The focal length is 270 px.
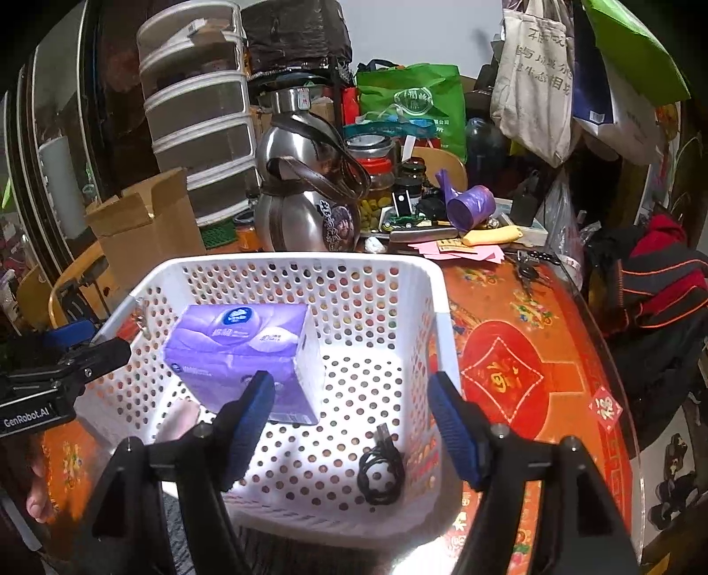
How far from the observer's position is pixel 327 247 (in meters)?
0.355

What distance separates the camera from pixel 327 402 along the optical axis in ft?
0.810

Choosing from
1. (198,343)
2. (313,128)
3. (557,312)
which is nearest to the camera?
(198,343)

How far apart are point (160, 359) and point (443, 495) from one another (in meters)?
0.307

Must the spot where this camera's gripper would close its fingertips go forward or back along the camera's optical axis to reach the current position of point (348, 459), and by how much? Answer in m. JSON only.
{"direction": "forward", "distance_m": 0.074}

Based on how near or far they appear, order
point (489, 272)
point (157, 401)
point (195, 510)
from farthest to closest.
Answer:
point (489, 272), point (157, 401), point (195, 510)

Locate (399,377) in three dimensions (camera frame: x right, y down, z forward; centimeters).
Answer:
(4.9, 7.5, 26.4)

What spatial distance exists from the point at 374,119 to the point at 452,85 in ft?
1.028

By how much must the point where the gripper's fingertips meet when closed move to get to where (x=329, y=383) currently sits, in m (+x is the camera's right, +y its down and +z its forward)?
(-0.023, 0.044, 0.134)

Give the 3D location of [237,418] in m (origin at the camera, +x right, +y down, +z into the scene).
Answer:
(-0.039, 0.039, 0.081)

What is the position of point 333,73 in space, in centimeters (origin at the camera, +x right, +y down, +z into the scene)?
(-5.7, -74.4, 64.4)

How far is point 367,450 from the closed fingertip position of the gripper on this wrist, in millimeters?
123

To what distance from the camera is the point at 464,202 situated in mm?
421

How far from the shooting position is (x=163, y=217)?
0.362m

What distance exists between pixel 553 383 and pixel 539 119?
57.3 centimetres

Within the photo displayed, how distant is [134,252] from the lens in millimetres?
381

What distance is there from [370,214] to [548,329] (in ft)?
1.145

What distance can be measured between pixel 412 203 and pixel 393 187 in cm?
4.5

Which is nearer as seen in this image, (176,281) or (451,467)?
(451,467)

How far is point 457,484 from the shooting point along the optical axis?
0.295 ft

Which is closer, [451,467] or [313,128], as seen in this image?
[451,467]

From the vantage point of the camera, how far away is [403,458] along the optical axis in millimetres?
197

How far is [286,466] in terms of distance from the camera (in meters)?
0.199

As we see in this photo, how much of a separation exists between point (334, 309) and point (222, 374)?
12.9cm

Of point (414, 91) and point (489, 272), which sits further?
point (414, 91)

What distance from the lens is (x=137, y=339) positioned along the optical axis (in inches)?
8.67

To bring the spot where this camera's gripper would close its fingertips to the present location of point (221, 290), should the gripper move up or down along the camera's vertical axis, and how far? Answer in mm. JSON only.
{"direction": "up", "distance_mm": 50}
